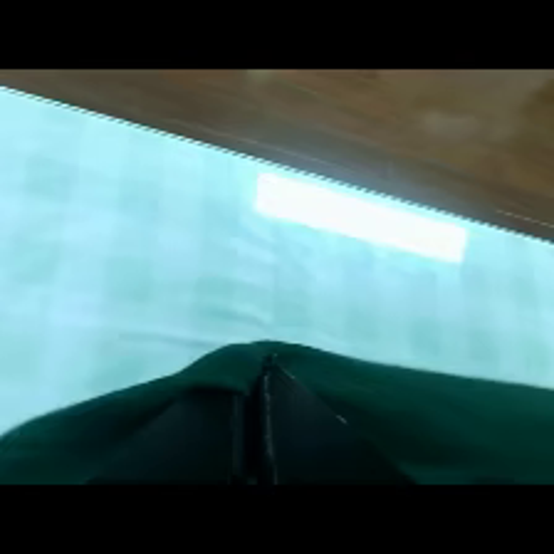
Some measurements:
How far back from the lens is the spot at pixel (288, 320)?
54.1 cm.

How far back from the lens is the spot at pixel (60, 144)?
50.6 cm.

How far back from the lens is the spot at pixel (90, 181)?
50.5 cm.

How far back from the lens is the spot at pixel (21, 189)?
47.8 cm.

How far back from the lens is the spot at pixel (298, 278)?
56.1 cm.

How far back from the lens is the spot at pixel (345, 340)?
55.9 cm.

